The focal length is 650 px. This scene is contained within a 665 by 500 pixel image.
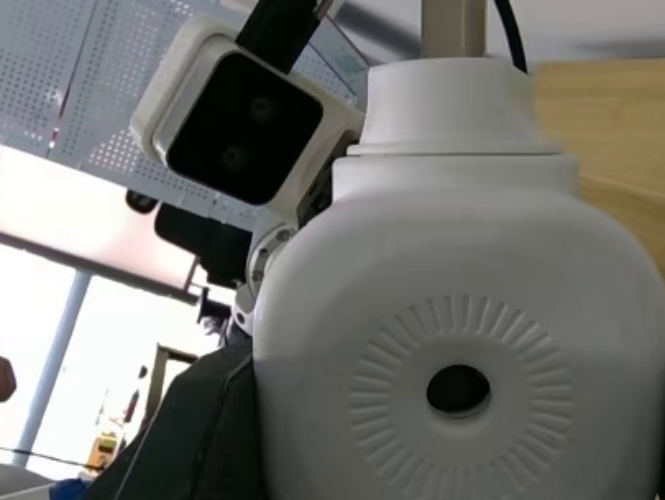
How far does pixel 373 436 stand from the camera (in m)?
0.085

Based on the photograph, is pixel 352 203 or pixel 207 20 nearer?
pixel 352 203

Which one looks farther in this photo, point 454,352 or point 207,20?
point 207,20

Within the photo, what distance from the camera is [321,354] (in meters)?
0.084

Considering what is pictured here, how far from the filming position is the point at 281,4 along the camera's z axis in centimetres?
21.5

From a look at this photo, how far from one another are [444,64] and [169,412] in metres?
0.058

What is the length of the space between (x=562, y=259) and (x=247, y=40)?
16.4 cm

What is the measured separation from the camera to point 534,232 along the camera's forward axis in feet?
0.258

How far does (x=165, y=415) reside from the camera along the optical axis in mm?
76

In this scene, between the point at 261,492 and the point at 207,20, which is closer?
the point at 261,492

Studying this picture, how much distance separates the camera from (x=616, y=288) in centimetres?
7.9

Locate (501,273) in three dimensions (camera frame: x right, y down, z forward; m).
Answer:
(0.022, 0.003, 0.080)

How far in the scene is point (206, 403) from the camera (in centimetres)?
7.8

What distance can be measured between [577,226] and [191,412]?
0.053 metres

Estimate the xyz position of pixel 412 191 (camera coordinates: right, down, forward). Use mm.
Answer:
(11, -8, 85)

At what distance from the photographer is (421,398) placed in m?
0.084

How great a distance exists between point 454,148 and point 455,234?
0.014 meters

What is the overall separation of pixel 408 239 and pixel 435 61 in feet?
0.089

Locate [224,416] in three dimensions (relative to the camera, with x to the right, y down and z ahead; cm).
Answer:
(-1.3, 2.0, 7.8)

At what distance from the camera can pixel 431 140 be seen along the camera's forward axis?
0.089m

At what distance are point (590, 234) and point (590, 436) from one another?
0.089 ft
